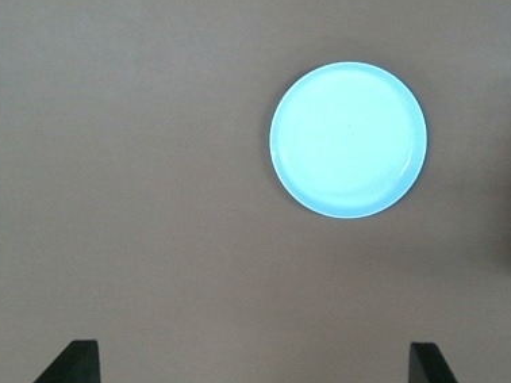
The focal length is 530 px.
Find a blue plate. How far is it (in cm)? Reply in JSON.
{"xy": [350, 126], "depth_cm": 62.9}
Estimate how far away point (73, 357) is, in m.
0.138
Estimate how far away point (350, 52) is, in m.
0.626
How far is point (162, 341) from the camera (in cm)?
67.8
